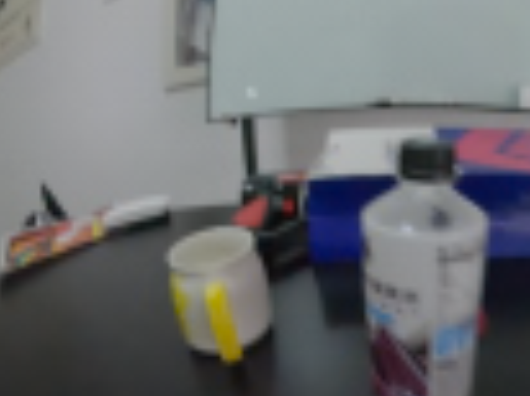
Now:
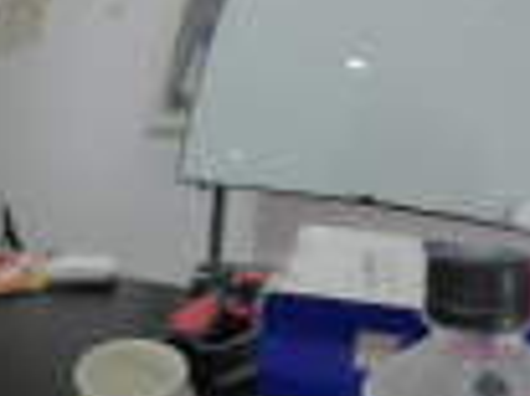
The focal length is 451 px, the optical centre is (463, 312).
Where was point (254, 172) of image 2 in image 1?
[277, 99]
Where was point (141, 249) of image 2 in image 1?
[179, 193]
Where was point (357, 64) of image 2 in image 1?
out of view
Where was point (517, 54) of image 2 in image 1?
out of view
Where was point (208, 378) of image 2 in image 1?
[267, 260]
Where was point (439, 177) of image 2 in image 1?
[445, 74]
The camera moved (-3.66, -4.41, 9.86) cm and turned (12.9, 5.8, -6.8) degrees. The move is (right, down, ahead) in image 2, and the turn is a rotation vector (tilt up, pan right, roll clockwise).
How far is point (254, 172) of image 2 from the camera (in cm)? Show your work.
Match in image 1: (277, 99)
Lens distortion: too large to triangulate
Depth by eye ≈ 78.7 cm
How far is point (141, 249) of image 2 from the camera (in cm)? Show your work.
Match in image 1: (179, 193)
Lens distortion: too large to triangulate
Depth by eye ≈ 118.8 cm
